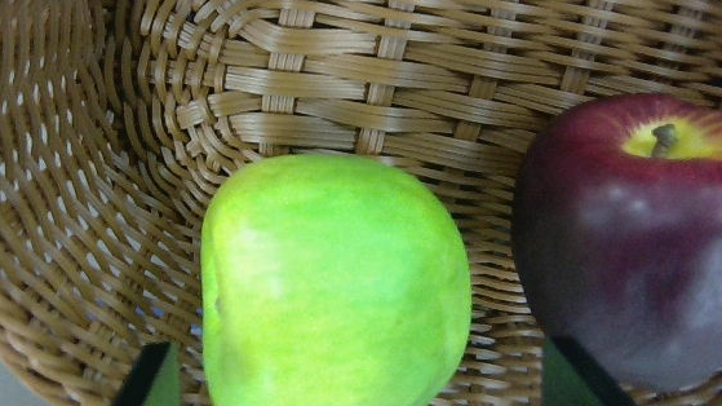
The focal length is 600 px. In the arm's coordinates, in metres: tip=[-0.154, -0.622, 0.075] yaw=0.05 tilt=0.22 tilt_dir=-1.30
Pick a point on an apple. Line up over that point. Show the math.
Apple: at (339, 295)
Where the gripper would land: (355, 355)
Error right in the picture ≈ -0.005 m
Error up in the picture ≈ 0.019 m
Picture right, in the arm's axes = (cos(yaw), sin(yaw)) = (cos(0.05), sin(0.05)) = (0.999, 0.050)
Picture up, in the arm's axes = (-sin(yaw), cos(yaw)) = (-0.050, 0.999)
Move = error right × picture right + error up × picture up = -0.005 × (0.999, 0.050) + 0.019 × (-0.050, 0.999) = (-0.006, 0.019) m
Goal = tip + move = (-0.154, -0.622) + (-0.006, 0.019) = (-0.160, -0.603) m
Length of the move = √((-0.006)² + 0.019²) = 0.01992 m
Lined up before moving (within 0.02 m)? 0.01992 < 0.02, so yes
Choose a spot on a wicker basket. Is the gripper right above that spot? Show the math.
Wicker basket: at (141, 10)
Where the gripper would land: (355, 355)
Error right in the picture ≈ -0.062 m
Error up in the picture ≈ 0.085 m
Picture right, in the arm's axes = (cos(yaw), sin(yaw)) = (cos(0.05), sin(0.05)) = (0.999, 0.050)
Picture up, in the arm's axes = (-sin(yaw), cos(yaw)) = (-0.050, 0.999)
Move = error right × picture right + error up × picture up = -0.062 × (0.999, 0.050) + 0.085 × (-0.050, 0.999) = (-0.066, 0.082) m
Goal = tip + move = (-0.154, -0.622) + (-0.066, 0.082) = (-0.220, -0.540) m
Length of the move = √((-0.066)² + 0.082²) = 0.105 m
Lined up (within 0.02 m)? 0.105 ≥ 0.02, so no
